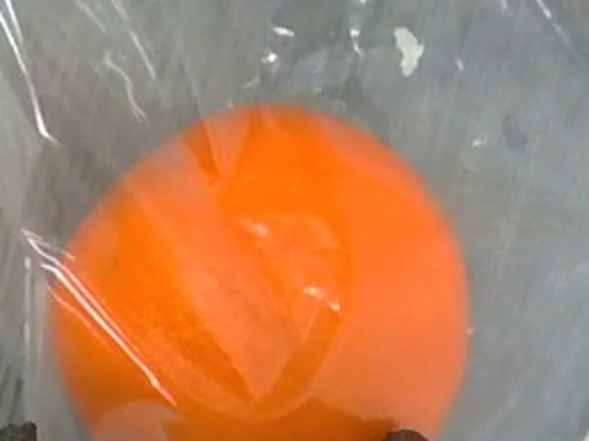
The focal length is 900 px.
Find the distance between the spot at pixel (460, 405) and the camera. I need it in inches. 8.6 inches
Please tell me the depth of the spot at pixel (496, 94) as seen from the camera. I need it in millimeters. 221 millimeters
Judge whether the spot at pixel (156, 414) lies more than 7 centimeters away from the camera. Yes
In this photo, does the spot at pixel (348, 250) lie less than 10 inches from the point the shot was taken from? Yes
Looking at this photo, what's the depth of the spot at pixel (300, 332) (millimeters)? 145 millimeters
